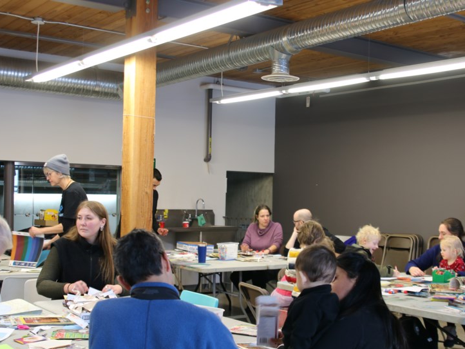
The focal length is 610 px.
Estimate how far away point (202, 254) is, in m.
6.445
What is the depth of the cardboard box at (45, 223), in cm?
871.1
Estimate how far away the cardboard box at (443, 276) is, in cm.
523.8
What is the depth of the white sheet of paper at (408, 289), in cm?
486.3
